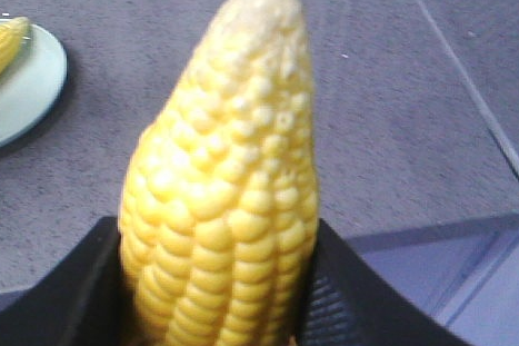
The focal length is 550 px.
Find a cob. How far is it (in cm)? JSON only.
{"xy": [218, 216], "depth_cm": 9.2}
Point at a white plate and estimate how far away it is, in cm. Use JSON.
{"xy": [26, 90], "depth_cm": 61.8}
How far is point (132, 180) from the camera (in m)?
0.10
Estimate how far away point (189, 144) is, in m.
0.09
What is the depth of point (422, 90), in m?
0.60
